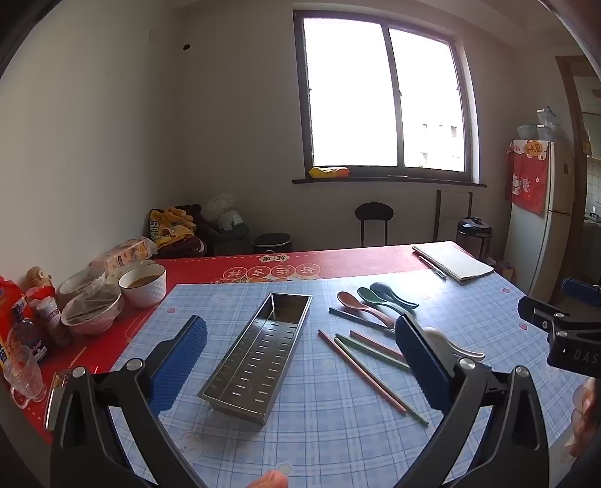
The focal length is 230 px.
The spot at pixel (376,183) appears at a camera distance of 1.414 m.
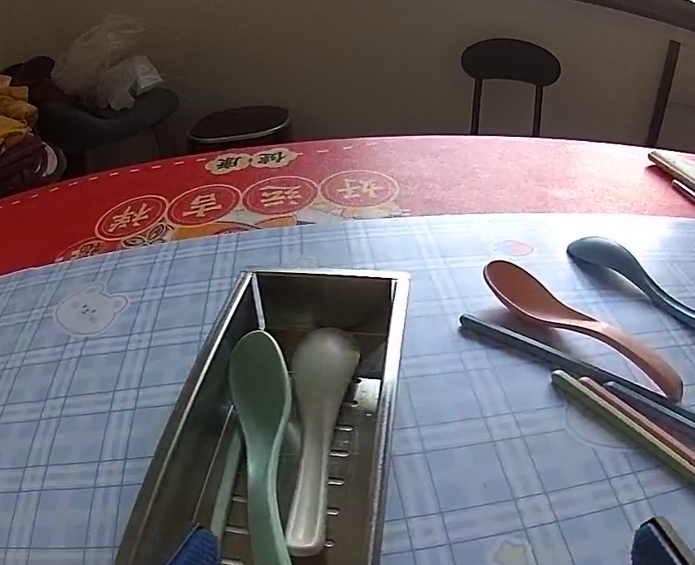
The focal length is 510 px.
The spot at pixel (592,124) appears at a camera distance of 1.321 m.
